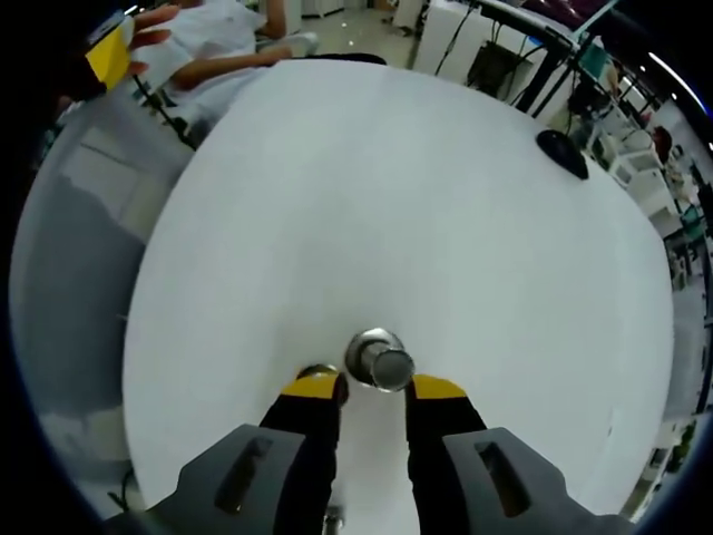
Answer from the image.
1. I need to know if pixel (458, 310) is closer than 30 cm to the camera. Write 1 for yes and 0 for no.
1
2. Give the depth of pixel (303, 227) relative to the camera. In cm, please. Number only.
16.6
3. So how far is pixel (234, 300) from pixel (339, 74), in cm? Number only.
30.8
